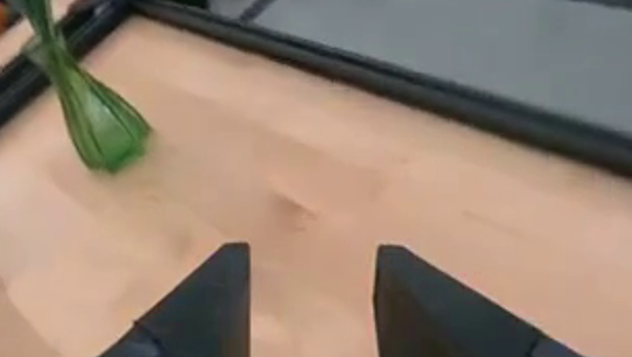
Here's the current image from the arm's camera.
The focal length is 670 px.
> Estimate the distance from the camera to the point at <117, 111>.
approx. 0.558 metres
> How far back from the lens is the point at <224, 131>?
approx. 0.562 metres
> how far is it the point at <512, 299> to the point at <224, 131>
approx. 0.277 metres
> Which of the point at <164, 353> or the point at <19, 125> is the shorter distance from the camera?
the point at <164, 353>
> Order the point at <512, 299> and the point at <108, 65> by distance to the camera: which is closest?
the point at <512, 299>
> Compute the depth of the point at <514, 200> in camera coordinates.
approx. 0.431 metres
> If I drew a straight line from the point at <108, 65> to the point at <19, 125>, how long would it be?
approx. 0.113 metres
